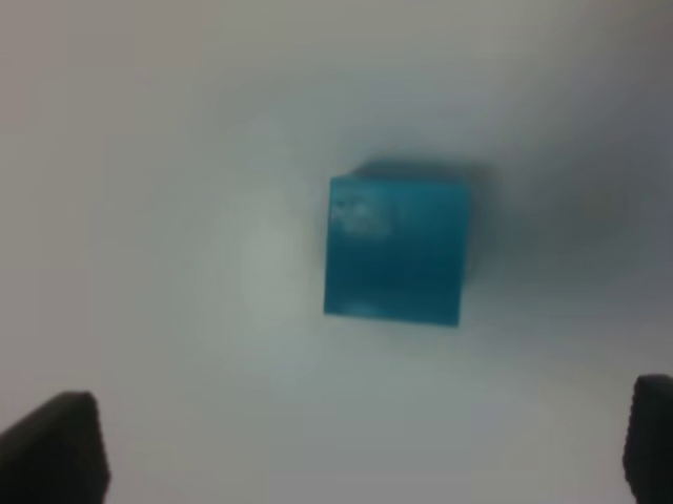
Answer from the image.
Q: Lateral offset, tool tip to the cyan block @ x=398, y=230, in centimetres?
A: Looks like 1.7 centimetres to the right.
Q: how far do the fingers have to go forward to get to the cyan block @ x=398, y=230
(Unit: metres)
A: Estimated 0.077 metres.
